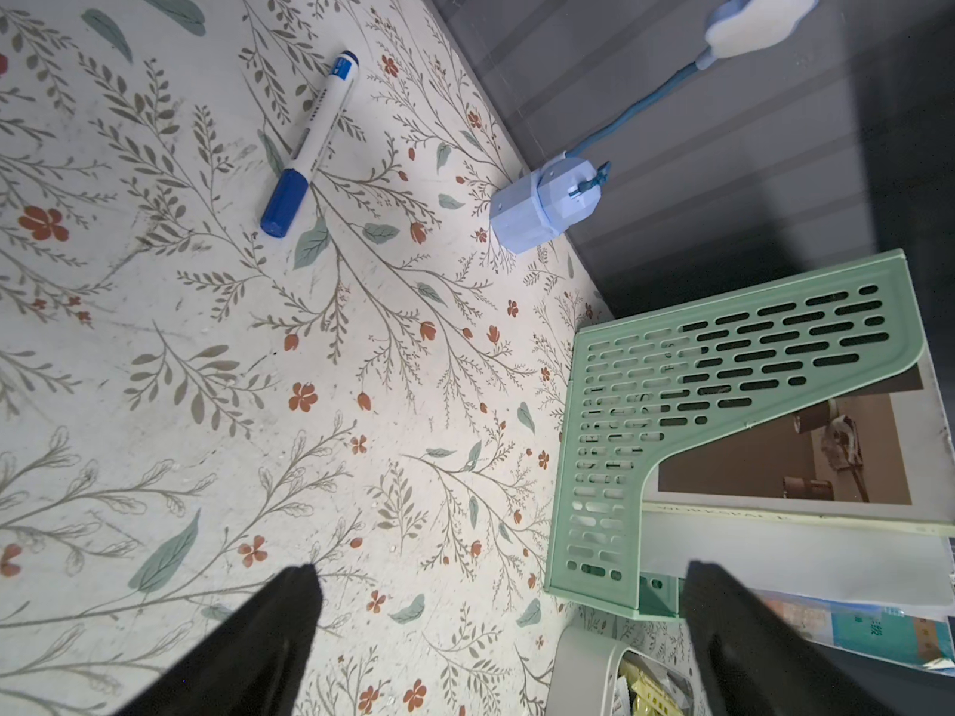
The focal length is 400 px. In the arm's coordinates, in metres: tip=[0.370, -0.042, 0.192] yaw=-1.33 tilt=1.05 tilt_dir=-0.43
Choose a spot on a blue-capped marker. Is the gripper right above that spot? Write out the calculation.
Blue-capped marker: at (311, 143)
Going straight down, the gripper lands at: (251, 528)
Gap right in the picture ≈ -0.005 m (as if seen from straight overhead; perspective puts the point's pixel right of the landing spot)
Gap up in the picture ≈ 0.210 m
Picture right, in the arm's axes = (cos(yaw), sin(yaw)) = (cos(-1.33), sin(-1.33)) = (0.238, -0.971)
Picture up, in the arm's axes = (-sin(yaw), cos(yaw)) = (0.971, 0.238)
Move = gap right × picture right + gap up × picture up = -0.005 × (0.238, -0.971) + 0.210 × (0.971, 0.238) = (0.203, 0.055) m
Target = tip + move = (0.370, -0.042) + (0.203, 0.055) = (0.573, 0.013) m
Length of the move = √(0.203² + 0.055²) = 0.210 m
Lined up (within 0.02 m)? 0.210 ≥ 0.02, so no
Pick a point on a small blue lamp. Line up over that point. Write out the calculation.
Small blue lamp: at (544, 201)
Going straight down, the gripper lands at: (251, 528)
Gap right in the picture ≈ 0.173 m
Gap up in the picture ≈ 0.240 m
Picture right, in the arm's axes = (cos(yaw), sin(yaw)) = (cos(-1.33), sin(-1.33)) = (0.238, -0.971)
Picture up, in the arm's axes = (-sin(yaw), cos(yaw)) = (0.971, 0.238)
Move = gap right × picture right + gap up × picture up = 0.173 × (0.238, -0.971) + 0.240 × (0.971, 0.238) = (0.274, -0.111) m
Target = tip + move = (0.370, -0.042) + (0.274, -0.111) = (0.644, -0.153) m
Length of the move = √(0.274² + (-0.111)²) = 0.296 m
Lined up before the move (within 0.02 m)? 0.296 ≥ 0.02, so no
